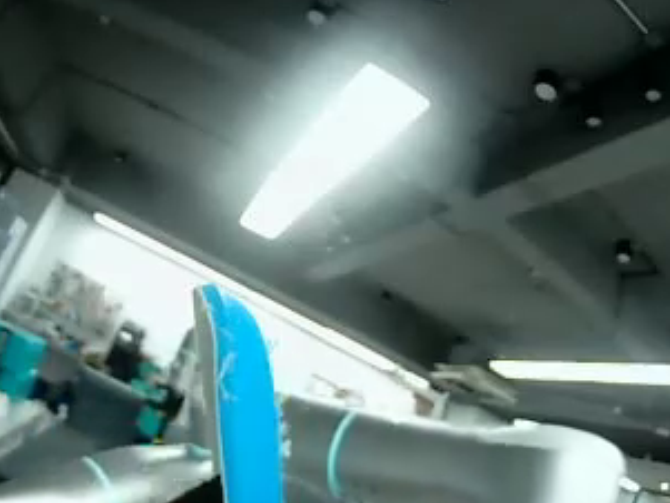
Nearer to camera: the point at 479,352, or the point at 450,283?
=> the point at 450,283
What's the camera depth reading for the point at 575,392?
=> ~4.38m
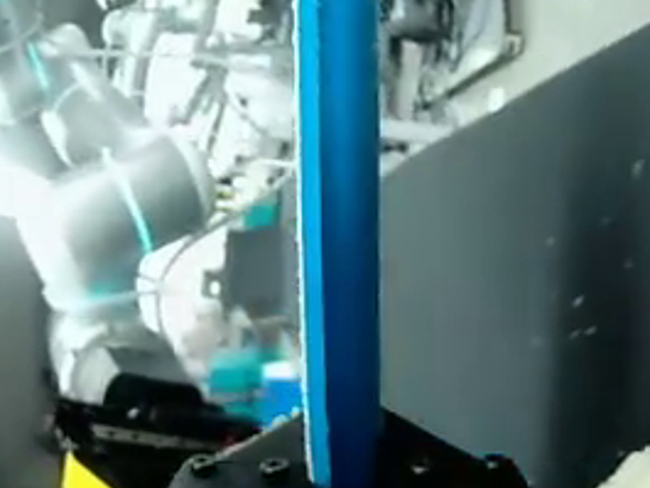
Nearer to camera: the point at 604,364, or the point at 168,231?
=> the point at 604,364
What's the camera depth reading for the point at 634,248?
=> ~0.22m
